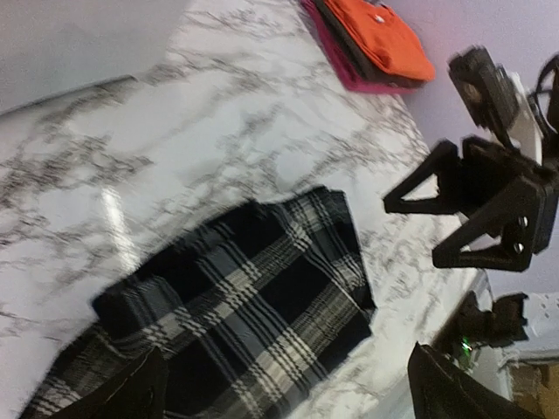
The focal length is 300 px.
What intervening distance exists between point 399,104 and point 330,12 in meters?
0.253

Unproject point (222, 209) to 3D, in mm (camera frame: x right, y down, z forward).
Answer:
(-65, -7, 300)

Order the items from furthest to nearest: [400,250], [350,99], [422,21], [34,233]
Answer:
[422,21]
[350,99]
[400,250]
[34,233]

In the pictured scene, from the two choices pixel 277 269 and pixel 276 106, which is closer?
pixel 277 269

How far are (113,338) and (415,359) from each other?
0.175 m

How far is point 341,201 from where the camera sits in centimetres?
35.3

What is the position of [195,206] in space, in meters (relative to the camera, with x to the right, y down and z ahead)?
(-0.090, -0.009, 0.285)

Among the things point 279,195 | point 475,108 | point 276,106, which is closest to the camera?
point 475,108

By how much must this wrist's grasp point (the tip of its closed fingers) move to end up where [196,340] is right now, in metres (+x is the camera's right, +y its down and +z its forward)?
(-0.062, 0.034, 0.094)

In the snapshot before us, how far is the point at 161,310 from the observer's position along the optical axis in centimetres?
17.4

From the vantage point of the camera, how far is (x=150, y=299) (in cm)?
17.1

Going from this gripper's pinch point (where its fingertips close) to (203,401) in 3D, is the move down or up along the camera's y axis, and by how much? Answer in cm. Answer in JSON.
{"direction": "down", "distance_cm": 7.7}

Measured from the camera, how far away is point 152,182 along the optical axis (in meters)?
0.268

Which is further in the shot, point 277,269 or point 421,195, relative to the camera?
point 421,195

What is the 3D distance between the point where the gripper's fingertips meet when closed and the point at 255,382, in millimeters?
140

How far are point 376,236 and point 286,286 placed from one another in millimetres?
205

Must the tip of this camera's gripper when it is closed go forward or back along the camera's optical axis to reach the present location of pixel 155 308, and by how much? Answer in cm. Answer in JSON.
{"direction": "forward", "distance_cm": 7.8}

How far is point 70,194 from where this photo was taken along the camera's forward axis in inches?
8.69

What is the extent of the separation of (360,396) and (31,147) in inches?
18.32

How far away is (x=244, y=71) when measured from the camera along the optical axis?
372mm

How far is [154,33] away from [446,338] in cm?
61.0

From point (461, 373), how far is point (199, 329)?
0.565ft

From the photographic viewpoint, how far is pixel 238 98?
35.3cm

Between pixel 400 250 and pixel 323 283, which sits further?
pixel 400 250

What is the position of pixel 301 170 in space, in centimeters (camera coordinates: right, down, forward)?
(2.1, -5.7, 37.2)

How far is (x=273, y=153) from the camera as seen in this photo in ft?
1.168

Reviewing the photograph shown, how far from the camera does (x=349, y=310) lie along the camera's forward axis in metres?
0.275
